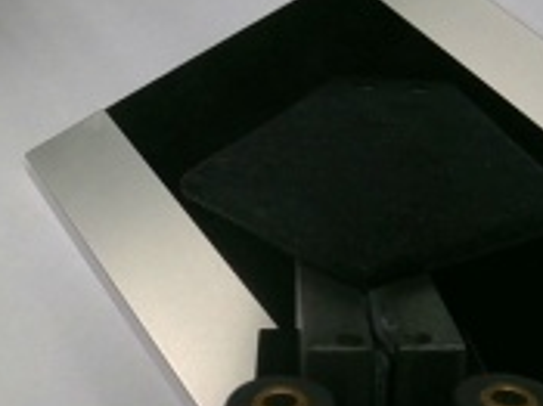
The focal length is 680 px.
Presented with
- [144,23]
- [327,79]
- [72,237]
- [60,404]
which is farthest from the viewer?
[144,23]

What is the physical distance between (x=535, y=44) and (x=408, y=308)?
0.566 ft

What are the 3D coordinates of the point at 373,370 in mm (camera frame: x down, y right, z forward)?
(20, 12, 77)

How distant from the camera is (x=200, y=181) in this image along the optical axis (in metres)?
0.195

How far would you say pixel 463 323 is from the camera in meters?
0.176

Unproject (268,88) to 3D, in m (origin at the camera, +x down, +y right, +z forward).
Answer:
(-0.038, -0.001, 0.226)

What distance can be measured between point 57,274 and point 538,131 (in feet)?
0.500

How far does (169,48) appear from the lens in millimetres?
243

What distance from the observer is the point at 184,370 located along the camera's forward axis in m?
0.177

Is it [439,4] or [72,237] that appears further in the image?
[439,4]

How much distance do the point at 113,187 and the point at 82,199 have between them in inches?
0.40

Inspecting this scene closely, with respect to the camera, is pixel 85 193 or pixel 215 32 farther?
pixel 215 32

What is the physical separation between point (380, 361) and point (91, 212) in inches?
5.75

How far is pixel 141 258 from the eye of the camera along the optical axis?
7.73 inches

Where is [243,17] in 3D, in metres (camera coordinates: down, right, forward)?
(-0.067, -0.010, 0.248)

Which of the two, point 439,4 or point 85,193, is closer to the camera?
point 85,193

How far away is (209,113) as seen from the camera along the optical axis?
22.3cm

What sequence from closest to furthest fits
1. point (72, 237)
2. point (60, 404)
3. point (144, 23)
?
1. point (60, 404)
2. point (72, 237)
3. point (144, 23)

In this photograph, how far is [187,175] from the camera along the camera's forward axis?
202 mm

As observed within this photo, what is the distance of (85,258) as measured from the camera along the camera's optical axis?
7.93 inches

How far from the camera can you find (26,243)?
0.674 feet

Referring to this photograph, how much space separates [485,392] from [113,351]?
13.4 cm

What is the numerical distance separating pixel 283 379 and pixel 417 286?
0.094ft
